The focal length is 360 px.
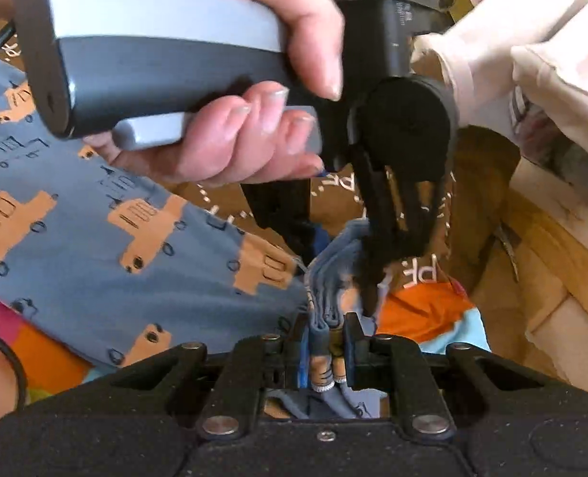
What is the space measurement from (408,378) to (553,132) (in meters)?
0.560

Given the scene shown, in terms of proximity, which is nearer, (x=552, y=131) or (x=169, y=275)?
(x=169, y=275)

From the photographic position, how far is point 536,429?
46 millimetres

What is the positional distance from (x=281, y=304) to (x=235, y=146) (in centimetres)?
15.0

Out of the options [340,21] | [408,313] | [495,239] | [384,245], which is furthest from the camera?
[495,239]

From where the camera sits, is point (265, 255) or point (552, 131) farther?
point (552, 131)

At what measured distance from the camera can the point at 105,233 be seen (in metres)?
0.202

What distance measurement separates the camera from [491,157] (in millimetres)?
434

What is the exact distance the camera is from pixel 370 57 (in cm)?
11.9

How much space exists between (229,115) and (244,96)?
11 mm

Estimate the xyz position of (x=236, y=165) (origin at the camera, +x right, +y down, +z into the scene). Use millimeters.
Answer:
(-17, -21, 104)

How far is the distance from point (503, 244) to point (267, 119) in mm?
391

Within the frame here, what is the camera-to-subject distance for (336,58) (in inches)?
4.04

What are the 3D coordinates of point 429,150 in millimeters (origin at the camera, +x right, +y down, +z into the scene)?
(54, -36, 134)

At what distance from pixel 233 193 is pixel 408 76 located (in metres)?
0.223

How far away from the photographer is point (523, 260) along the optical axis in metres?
0.422

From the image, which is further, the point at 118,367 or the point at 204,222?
the point at 204,222

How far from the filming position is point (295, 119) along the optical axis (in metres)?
0.110

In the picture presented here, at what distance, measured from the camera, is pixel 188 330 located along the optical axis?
18.3cm

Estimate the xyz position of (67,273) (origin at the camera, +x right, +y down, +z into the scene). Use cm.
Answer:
(-12.4, 1.9, 16.6)

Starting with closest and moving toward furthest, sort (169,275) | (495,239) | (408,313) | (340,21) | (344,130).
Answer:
(340,21) → (344,130) → (169,275) → (408,313) → (495,239)

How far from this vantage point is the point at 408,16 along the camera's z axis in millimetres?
115

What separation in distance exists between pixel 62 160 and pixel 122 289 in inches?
5.71
